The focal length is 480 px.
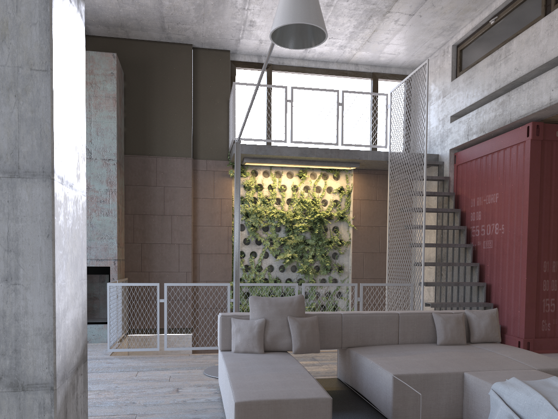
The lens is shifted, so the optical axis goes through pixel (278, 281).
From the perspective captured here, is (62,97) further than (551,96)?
No

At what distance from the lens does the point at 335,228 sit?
9.45 m

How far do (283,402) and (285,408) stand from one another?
0.04 m

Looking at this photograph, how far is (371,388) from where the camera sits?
4230mm

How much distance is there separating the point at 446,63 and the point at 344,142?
86.1 inches

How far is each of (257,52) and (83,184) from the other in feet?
25.2

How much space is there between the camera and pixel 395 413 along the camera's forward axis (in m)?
3.81

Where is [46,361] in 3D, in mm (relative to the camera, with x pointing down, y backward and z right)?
(276, -1654, -805)

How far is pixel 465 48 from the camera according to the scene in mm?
7880

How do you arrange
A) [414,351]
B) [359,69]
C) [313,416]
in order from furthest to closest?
[359,69]
[414,351]
[313,416]

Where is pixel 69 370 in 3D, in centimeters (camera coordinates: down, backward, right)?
(34, -184, -81)

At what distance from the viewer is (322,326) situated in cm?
485

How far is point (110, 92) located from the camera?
7451 mm

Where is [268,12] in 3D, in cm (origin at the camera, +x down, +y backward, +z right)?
(-412, -733, -15)

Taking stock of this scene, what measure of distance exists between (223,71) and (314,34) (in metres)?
5.55

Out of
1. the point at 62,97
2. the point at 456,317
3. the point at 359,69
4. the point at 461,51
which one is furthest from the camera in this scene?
the point at 359,69

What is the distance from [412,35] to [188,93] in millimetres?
3946

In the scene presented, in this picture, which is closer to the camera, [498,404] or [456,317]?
[498,404]

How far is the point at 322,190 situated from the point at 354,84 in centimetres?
214

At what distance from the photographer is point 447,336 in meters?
4.92

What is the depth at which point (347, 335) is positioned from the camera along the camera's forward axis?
4.90 metres

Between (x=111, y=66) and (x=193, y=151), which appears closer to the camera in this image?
(x=111, y=66)

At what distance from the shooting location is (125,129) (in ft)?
27.2
